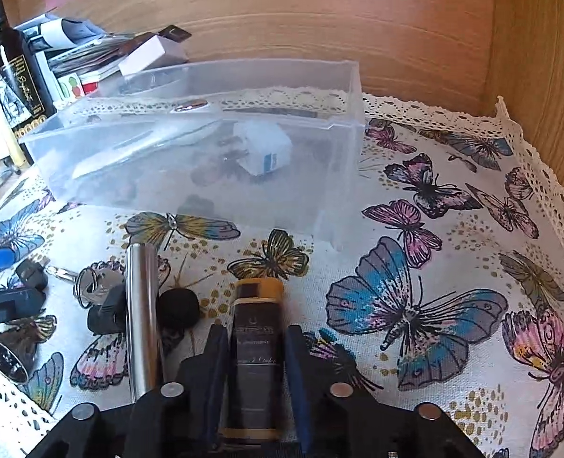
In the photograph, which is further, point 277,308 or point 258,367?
point 277,308

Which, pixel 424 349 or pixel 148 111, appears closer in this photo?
pixel 424 349

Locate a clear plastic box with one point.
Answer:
(346, 150)

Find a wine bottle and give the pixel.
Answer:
[13,69]

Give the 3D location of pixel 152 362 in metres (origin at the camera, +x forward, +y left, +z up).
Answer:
(0.097, 0.050, -0.052)

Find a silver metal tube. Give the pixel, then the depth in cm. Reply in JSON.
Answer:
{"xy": [143, 315], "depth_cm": 10.8}

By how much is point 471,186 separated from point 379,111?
14.6 centimetres

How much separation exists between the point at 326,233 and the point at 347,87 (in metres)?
0.161

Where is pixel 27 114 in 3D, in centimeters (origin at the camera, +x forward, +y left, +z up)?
(25.1, 32.1, 16.6)

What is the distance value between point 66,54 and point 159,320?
40.2 cm

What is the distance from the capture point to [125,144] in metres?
0.150

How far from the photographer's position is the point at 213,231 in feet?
0.566

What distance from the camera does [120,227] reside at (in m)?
0.178

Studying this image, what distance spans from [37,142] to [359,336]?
0.841 feet

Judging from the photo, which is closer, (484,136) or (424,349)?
(424,349)

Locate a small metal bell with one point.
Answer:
(8,355)

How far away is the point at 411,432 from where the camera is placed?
0.059 metres

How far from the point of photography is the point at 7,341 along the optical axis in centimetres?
10.8

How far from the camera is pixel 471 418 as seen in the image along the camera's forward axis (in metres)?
0.077

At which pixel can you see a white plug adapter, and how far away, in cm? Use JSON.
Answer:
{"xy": [263, 147], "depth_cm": 13.5}

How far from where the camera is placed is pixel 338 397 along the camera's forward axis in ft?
0.229

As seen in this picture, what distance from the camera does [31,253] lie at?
166mm
